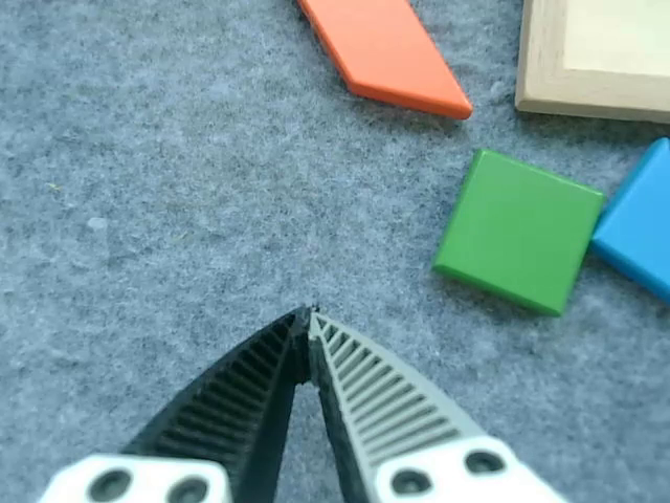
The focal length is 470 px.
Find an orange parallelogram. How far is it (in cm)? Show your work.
Location: (382, 50)
Edges: (345, 82), (426, 32)
Apparent size = √((426 - 345)² + (82 - 32)²) = 95 px
True size ≈ 2.6 cm
Depth = focal length · true size / apparent size = 470 · 2.6 / 95 = 12.9 cm
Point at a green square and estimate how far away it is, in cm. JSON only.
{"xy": [518, 244], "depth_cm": 12.4}
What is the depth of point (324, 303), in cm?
13.6
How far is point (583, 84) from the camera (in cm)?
12.7
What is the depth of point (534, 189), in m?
0.125
